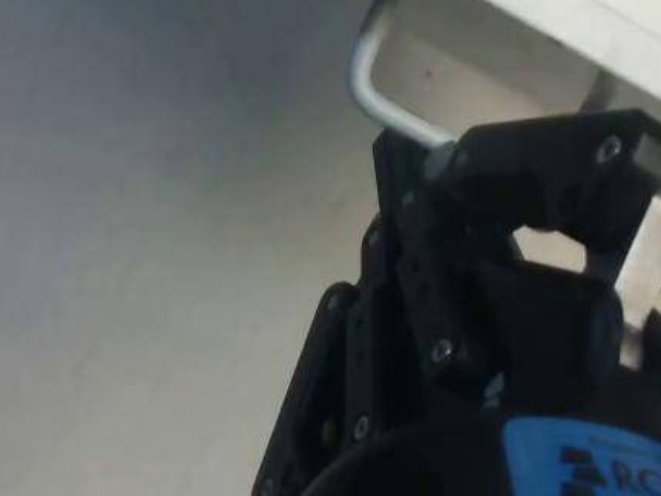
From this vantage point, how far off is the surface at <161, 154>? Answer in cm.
around 50.3 cm

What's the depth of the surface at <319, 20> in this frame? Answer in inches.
around 20.2 in

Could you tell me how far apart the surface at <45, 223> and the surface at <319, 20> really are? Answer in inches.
around 7.2 in

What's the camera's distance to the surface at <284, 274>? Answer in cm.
around 53.1 cm

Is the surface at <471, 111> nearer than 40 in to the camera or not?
yes

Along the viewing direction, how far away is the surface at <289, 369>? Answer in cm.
around 54.0 cm

